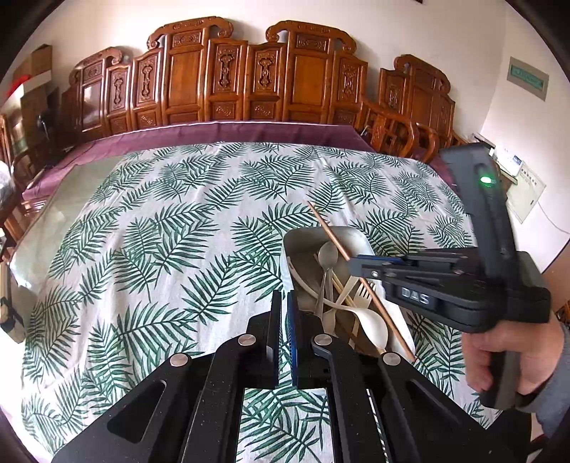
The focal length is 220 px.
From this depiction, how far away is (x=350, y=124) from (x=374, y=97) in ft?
0.905

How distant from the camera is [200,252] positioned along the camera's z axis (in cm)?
31.6

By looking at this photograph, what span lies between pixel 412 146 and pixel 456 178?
840 millimetres

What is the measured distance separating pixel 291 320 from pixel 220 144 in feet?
1.973

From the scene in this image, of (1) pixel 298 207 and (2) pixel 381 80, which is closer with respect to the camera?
(1) pixel 298 207

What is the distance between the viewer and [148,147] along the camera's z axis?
79.5 centimetres

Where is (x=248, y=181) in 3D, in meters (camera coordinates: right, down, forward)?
(-0.077, -0.130, 0.452)

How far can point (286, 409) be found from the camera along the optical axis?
187 mm

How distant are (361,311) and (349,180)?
35.9 centimetres

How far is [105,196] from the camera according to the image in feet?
1.263

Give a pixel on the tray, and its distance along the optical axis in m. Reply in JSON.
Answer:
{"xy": [303, 238], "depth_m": 0.307}

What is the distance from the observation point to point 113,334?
8.05 inches

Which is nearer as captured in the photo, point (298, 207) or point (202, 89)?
point (298, 207)

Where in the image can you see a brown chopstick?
(341, 249)

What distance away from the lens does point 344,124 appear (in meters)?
1.150

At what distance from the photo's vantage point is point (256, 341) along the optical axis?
0.082 meters

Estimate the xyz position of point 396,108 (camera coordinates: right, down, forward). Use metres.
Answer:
(0.720, -0.869, 1.085)

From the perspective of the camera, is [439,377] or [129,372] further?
[439,377]

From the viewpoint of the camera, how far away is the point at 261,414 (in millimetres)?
181
